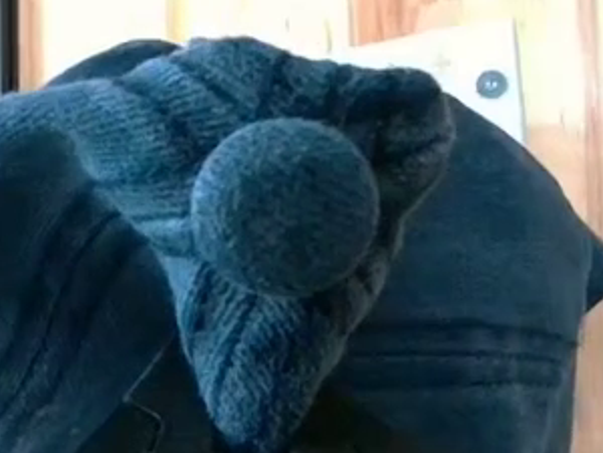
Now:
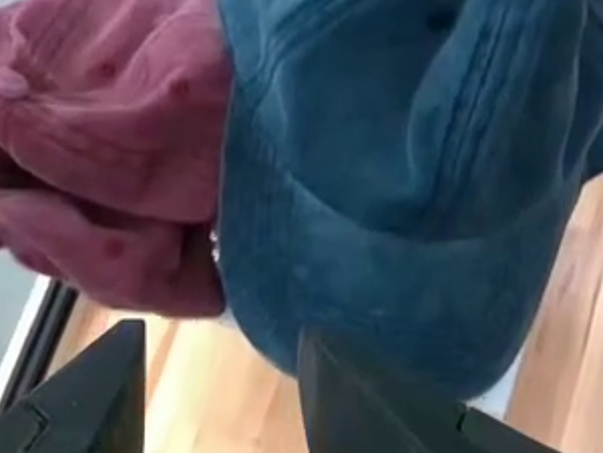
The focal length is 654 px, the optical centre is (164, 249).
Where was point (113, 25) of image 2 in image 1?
out of view
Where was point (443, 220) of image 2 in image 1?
out of view
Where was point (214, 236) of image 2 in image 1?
out of view
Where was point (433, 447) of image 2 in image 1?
on the gripper
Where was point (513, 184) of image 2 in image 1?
out of view
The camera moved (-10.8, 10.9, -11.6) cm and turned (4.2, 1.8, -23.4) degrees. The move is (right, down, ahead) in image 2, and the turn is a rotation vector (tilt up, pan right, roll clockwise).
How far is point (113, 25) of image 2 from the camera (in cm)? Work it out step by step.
In image 1: out of view, so can't triangulate
Depth ≈ 33.4 cm
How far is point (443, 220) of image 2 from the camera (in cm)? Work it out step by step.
In image 1: out of view, so can't triangulate
Depth ≈ 24.5 cm
